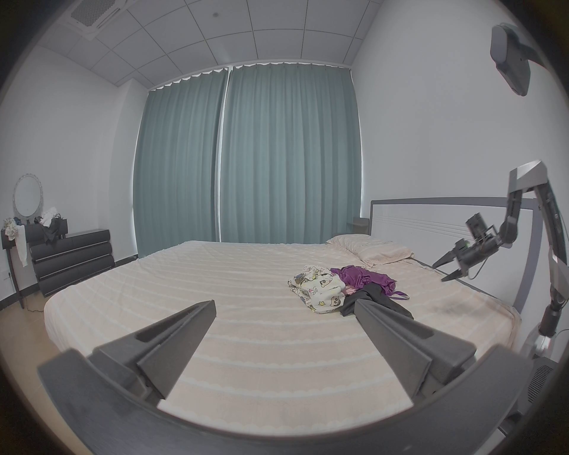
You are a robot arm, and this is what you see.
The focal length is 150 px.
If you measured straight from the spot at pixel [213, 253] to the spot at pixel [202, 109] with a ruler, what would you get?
Approximately 6.5 feet.
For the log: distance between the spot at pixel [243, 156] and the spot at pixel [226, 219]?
Approximately 2.6 feet.
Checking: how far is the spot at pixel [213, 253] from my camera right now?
Approximately 3.8 feet.
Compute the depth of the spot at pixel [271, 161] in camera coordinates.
Approximately 5.8 feet.
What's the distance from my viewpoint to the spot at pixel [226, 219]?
Approximately 6.1 feet.
